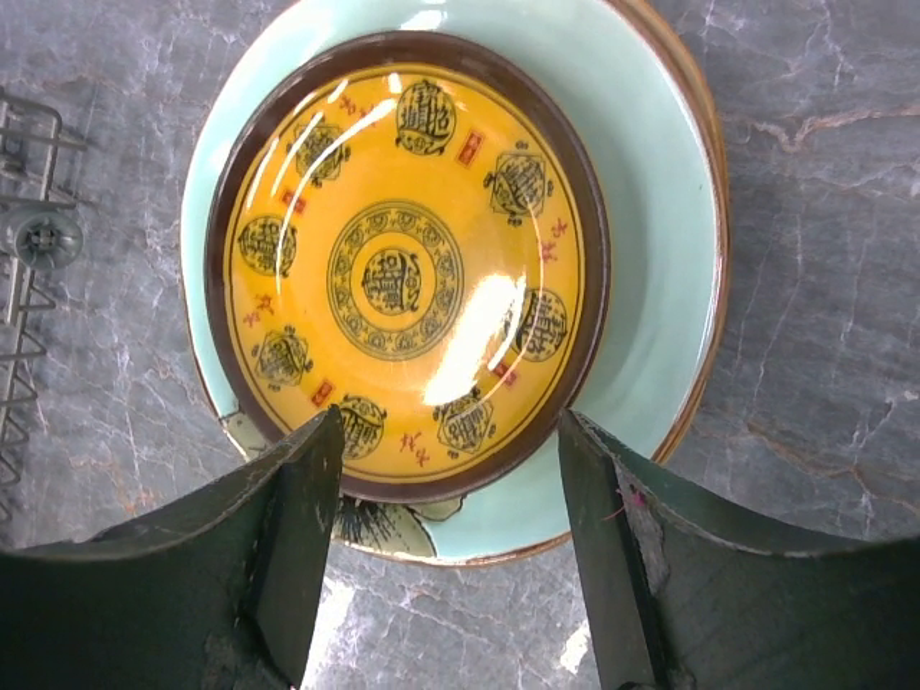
The yellow-gold patterned plate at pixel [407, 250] lies roughly 7.1 cm from the fingertips.
